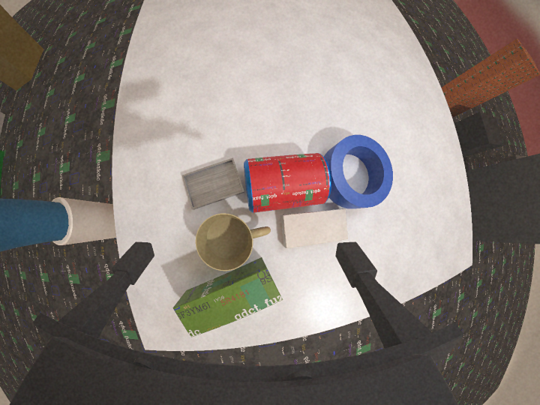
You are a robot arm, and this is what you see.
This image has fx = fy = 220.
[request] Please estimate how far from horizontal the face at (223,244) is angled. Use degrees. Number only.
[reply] 0
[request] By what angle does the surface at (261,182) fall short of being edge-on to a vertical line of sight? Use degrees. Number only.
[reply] 86
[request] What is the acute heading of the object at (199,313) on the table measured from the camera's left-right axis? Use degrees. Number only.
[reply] 25
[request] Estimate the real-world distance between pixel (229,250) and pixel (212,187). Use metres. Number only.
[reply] 0.098
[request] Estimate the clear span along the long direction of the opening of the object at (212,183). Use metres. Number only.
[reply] 0.078
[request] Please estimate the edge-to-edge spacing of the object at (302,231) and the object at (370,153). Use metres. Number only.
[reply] 0.004
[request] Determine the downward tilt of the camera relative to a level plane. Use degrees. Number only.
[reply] 82
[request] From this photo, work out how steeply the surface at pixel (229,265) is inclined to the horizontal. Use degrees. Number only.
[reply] 87
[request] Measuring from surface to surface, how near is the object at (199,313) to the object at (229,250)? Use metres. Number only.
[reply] 0.013
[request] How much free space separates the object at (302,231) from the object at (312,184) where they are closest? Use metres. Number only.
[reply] 0.011
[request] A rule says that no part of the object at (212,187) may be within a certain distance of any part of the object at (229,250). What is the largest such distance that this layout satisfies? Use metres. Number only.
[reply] 0.024
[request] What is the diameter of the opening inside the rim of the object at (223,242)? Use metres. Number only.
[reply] 0.070
